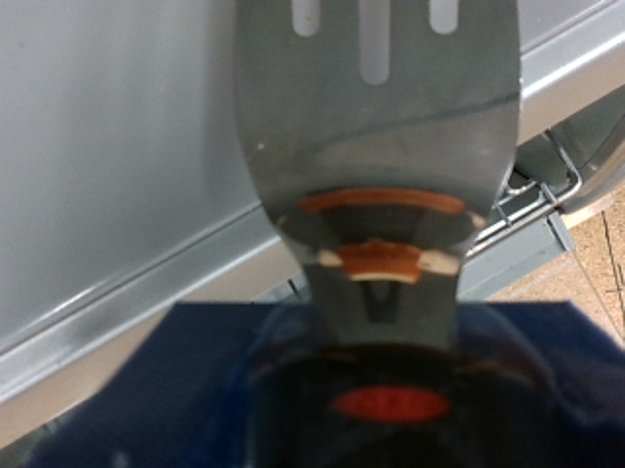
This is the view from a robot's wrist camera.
The camera is separated from the point at [20, 330] by 0.132 m.
The camera sees the point at [571, 51] at a depth of 0.138 m.
The distance from the camera to the point at [159, 135] is 0.137 m.
The estimated depth of the point at [172, 34] from the camera is 0.140 m.
